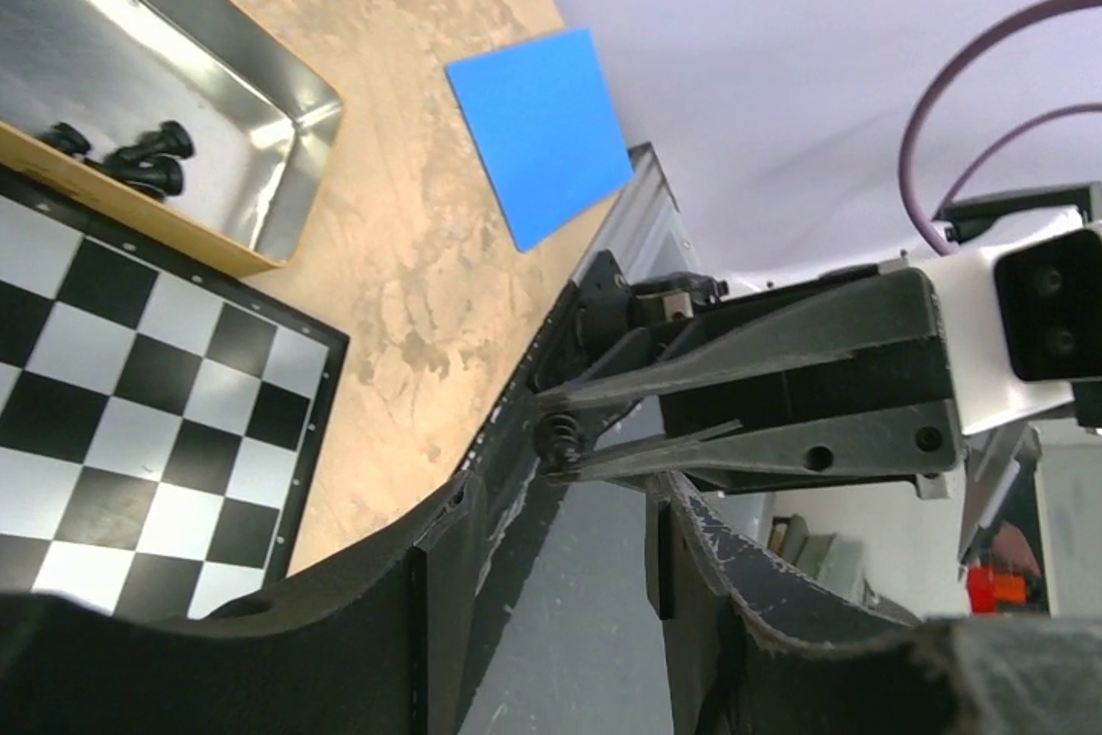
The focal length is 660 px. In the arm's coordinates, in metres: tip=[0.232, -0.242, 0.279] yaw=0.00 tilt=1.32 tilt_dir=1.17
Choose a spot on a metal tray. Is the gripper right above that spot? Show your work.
Metal tray: pixel (104, 65)
Where the gripper would land: (95, 514)
Error right in the image ≈ -0.034 m
Error up in the image ≈ 0.208 m
Image right, in the arm's axes = (cos(yaw), sin(yaw)) = (cos(0.00), sin(0.00)) = (1.000, 0.000)
Image up, in the arm's axes = (-sin(yaw), cos(yaw)) = (0.000, 1.000)
Move = error right * image right + error up * image up = -0.034 * (1.000, 0.000) + 0.208 * (0.000, 1.000) = (-0.034, 0.208) m
Goal = tip + move = (0.232, -0.242) + (-0.034, 0.208) = (0.198, -0.034) m
Distance to move = sqrt((-0.034)^2 + 0.208^2) = 0.211 m
Lined up (within 0.02 m)? 0.211 >= 0.02, so no
